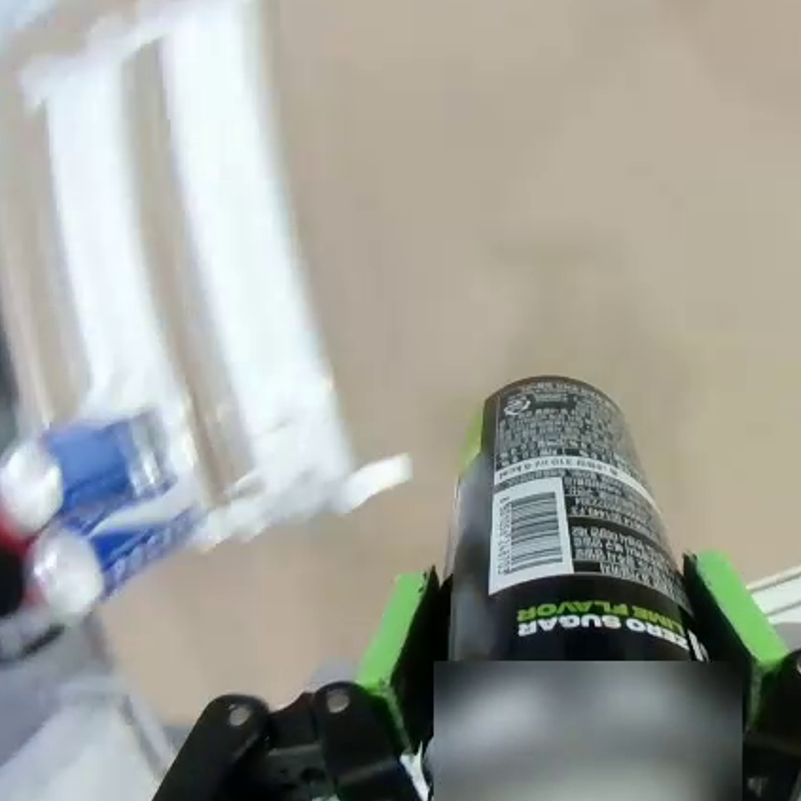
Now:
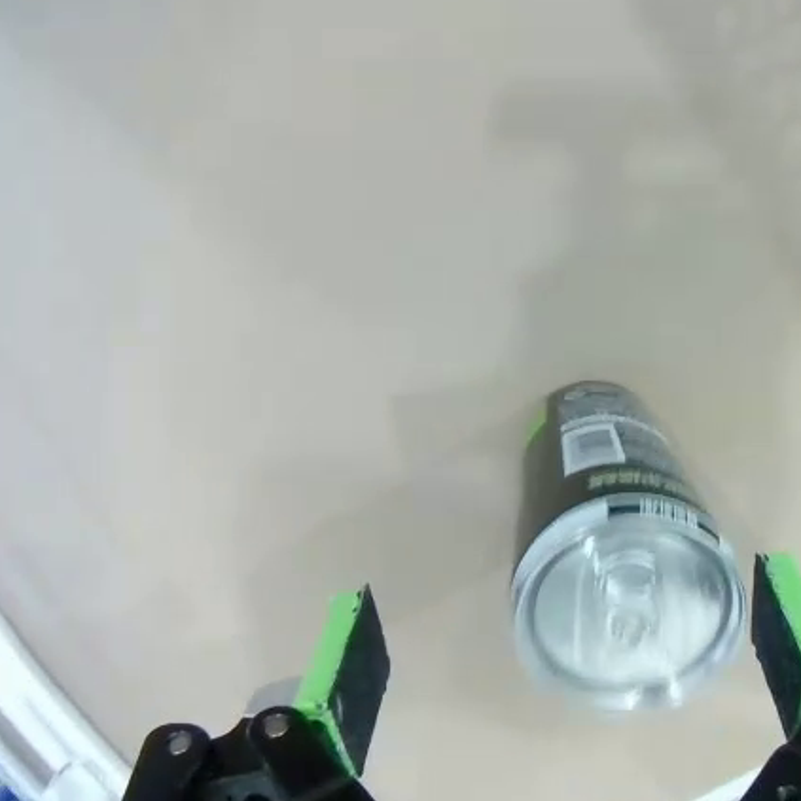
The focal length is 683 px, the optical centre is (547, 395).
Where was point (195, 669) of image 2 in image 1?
[493, 343]
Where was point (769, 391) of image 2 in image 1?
out of view
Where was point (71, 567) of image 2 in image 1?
[415, 235]
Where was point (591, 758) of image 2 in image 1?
[765, 490]
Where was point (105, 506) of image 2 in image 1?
[483, 193]
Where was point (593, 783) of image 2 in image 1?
[758, 516]
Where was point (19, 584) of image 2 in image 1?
[341, 242]
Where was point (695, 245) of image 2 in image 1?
out of view
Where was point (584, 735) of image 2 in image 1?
[767, 466]
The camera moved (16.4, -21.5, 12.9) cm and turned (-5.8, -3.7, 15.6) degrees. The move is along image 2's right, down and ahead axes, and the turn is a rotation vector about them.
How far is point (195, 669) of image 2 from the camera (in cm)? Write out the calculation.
Same point in image 1: (493, 343)
Lens distortion: too large to triangulate
Depth by eye: about 30.9 cm
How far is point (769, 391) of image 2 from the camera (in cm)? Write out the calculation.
Same point in image 1: out of view, so can't triangulate
Depth by eye: about 27.6 cm
